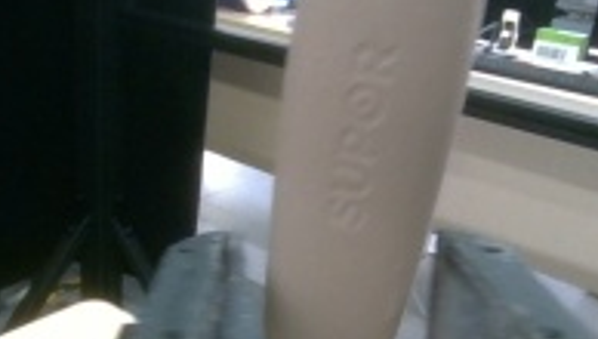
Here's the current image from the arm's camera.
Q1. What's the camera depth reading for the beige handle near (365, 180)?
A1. 0.09 m.

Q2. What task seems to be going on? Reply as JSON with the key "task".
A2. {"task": "gripping or reaching for a handle-like object"}

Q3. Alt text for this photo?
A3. A blurry close-up of a beige, handle-like object with raised lettering between two grey gripper jaws, with a desk behind it.

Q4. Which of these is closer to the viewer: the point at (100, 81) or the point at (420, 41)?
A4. The point at (420, 41).

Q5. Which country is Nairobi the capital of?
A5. Kenya

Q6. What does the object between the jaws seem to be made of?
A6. It seems to be made of smooth, matte plastic.

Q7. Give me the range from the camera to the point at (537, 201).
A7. 1.50 m.

